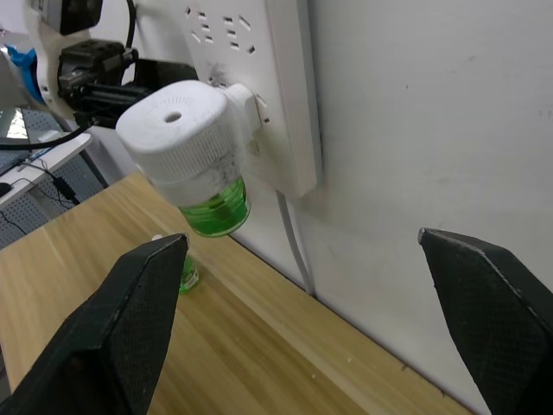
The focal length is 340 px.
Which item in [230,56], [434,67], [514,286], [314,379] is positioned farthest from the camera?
[314,379]

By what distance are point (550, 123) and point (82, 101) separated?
252mm

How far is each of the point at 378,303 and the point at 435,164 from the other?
16.4 cm

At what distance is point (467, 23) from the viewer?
0.11m

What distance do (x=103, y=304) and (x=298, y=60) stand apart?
0.14 meters

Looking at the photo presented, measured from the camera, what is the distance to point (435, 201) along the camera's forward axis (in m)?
0.17

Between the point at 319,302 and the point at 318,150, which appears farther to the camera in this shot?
the point at 319,302

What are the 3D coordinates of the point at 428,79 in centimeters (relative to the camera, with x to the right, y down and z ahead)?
(6.0, -5.2, 13.4)

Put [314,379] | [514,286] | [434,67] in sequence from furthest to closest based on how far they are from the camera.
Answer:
[314,379], [434,67], [514,286]

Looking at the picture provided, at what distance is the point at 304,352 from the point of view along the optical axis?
32.0 centimetres

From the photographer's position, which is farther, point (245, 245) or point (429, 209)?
point (245, 245)

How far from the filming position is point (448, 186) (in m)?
0.16

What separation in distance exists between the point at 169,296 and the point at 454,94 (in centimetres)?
12.5

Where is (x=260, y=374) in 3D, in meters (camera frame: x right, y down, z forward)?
(-0.016, 0.152, 0.311)

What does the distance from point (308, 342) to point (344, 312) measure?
4.8 cm

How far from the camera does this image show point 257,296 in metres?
0.38

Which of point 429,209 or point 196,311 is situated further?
point 196,311

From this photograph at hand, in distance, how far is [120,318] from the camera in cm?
6.1

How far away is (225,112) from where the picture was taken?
0.496 feet

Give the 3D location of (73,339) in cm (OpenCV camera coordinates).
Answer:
(-3.5, 2.2, 5.6)

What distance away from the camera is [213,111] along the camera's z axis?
14.7 cm

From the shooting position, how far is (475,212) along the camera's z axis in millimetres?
154

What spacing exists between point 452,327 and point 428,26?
0.342 feet
